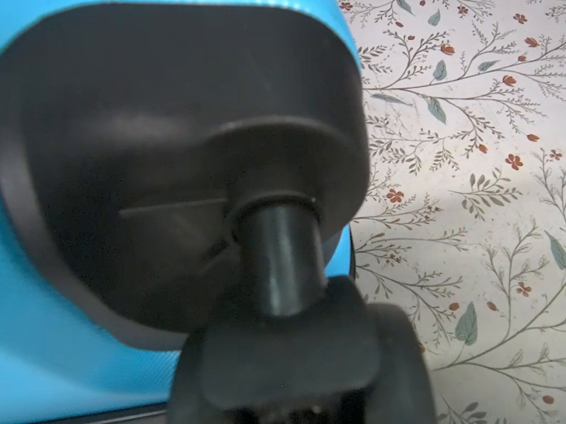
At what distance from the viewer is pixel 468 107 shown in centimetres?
37.9

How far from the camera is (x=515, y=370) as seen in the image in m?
0.25

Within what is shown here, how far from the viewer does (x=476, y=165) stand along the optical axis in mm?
343

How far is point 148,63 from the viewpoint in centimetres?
7.2

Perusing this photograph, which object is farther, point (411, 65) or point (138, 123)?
point (411, 65)

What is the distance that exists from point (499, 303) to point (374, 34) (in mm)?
304

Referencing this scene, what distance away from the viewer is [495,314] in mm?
272

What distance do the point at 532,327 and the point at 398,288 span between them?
10.8 cm

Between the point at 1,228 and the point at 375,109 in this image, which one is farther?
the point at 375,109

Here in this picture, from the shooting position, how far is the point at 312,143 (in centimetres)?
7.1

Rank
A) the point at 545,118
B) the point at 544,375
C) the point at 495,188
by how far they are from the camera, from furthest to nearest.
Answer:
the point at 545,118 → the point at 495,188 → the point at 544,375

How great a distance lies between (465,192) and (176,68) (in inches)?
12.46

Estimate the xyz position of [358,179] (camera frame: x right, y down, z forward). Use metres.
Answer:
(0.016, -0.006, 0.077)

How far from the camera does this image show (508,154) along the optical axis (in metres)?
0.35

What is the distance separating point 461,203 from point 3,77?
0.33 metres

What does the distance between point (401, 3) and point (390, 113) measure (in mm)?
168

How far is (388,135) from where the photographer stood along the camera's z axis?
360 millimetres

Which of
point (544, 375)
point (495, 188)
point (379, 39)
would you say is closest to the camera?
point (544, 375)

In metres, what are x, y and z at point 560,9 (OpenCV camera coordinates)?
(0.348, -0.234, 0.461)

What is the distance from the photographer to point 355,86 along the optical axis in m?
0.08

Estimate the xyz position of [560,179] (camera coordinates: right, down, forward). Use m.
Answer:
(0.265, -0.029, 0.336)

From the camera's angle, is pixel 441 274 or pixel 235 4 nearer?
pixel 235 4

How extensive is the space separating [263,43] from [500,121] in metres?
0.38
